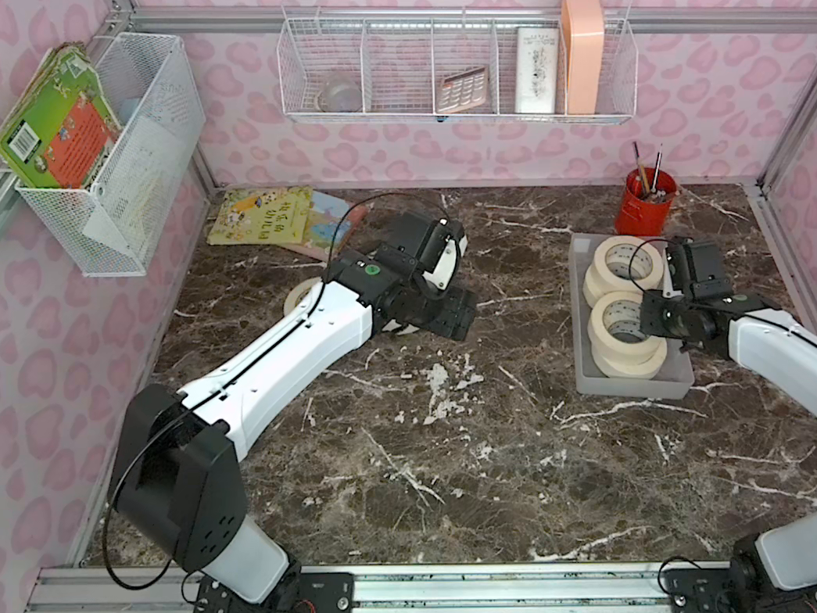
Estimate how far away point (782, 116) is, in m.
1.154
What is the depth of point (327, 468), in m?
0.865
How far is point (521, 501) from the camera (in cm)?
83.7
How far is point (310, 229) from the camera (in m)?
1.151
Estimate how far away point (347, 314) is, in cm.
55.0
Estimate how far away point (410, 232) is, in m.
0.652
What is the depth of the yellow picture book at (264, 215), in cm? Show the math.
Edges: (216, 215), (313, 215)
True size ≈ 20.2 cm
Size in the image = 313 - 216 = 97 px
Focal length ≈ 590 px
Distance from the camera = focal length × true size / size in the image = 590 × 20.2 / 97 = 122.9 cm
